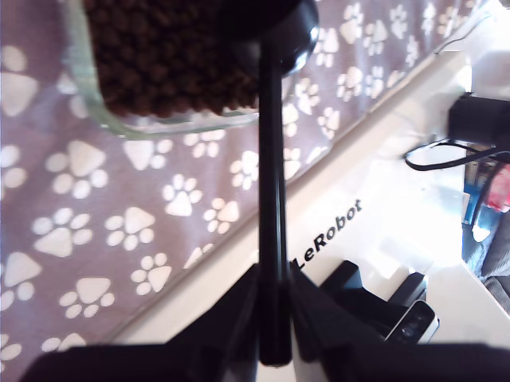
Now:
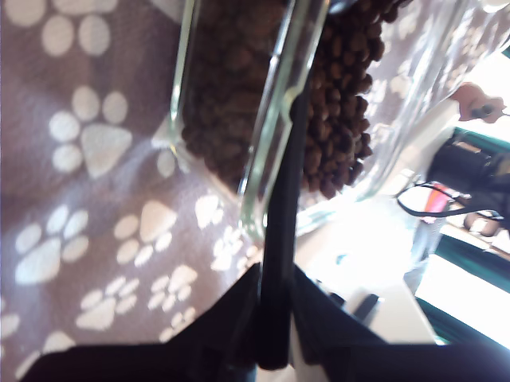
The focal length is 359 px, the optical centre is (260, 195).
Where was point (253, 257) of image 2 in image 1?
[220, 207]
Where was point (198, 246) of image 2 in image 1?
[143, 188]
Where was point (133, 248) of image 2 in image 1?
[68, 184]
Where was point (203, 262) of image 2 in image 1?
[156, 205]
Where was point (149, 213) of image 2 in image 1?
[74, 151]
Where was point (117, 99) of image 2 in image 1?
[10, 50]
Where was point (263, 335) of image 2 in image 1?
on the gripper
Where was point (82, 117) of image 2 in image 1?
out of view
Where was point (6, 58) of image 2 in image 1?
out of view
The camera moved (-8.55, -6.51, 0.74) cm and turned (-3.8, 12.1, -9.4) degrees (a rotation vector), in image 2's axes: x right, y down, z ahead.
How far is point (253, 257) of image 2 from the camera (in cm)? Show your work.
In image 1: (220, 207)
Lens distortion: small
With the camera's turn undone = (220, 207) rotated by (3.8, -12.1, 9.4) degrees = (141, 170)
Shift in x = 141 - 253 = -112 px
Pixels from centre = 141 - 260 = -119 px
Depth = (focal length · move right - pixels from centre · move ahead) / shift = (359 · (-8.55) - (-119) · 0.74) / (-112) = (-3069.45 - (-88.06)) / (-112) = -2981.39 / (-112) = 26.6 cm
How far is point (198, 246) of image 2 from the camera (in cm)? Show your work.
In image 1: (143, 188)
Lens distortion: small
With the camera's turn undone = (143, 188) rotated by (3.8, -12.1, 9.4) degrees = (56, 135)
Shift in x = 56 - 198 = -142 px
Pixels from centre = 56 - 260 = -204 px
Depth = (focal length · move right - pixels from centre · move ahead) / shift = (359 · (-8.55) - (-204) · 0.74) / (-142) = (-3069.45 - (-150.96)) / (-142) = -2918.49 / (-142) = 20.6 cm
